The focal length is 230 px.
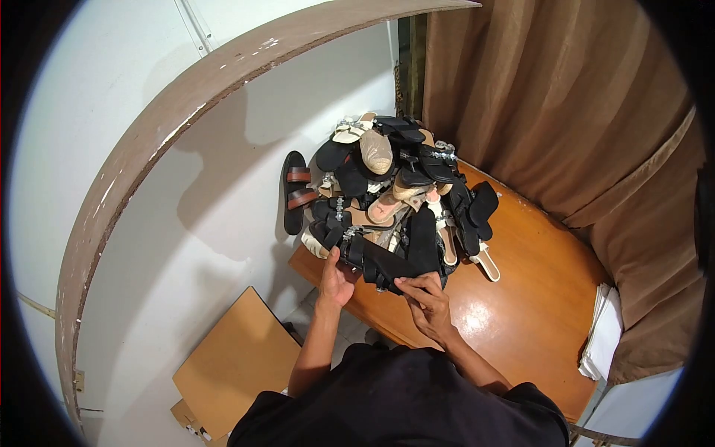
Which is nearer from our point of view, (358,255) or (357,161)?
(358,255)

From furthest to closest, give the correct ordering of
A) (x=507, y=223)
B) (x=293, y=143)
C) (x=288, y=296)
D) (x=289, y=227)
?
(x=288, y=296), (x=507, y=223), (x=289, y=227), (x=293, y=143)

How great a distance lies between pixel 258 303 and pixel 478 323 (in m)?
0.815

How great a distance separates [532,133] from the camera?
560mm

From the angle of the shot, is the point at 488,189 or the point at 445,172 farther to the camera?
the point at 488,189

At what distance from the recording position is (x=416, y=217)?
29.36 inches

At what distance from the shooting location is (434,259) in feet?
2.302

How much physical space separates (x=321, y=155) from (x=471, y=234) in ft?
1.794

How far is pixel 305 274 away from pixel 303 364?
452 mm

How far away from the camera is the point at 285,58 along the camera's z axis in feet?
0.522

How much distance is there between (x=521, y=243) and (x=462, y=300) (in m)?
0.347

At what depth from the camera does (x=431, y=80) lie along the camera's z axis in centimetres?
68.3

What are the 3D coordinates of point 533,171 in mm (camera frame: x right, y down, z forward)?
(667, -193, 704)

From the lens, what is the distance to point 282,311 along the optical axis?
1.301 m

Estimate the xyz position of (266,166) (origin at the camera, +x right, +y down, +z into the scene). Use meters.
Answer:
(-0.285, -0.161, 0.624)

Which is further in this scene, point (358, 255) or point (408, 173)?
point (408, 173)

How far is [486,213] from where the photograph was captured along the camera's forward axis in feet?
2.449

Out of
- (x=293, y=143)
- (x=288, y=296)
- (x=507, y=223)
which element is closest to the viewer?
(x=293, y=143)

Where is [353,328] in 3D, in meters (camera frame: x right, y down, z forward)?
(-0.061, 0.678, 1.342)

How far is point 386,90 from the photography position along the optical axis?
800 mm

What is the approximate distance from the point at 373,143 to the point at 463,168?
0.488 metres

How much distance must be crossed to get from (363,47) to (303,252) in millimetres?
738

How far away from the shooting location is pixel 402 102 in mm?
892
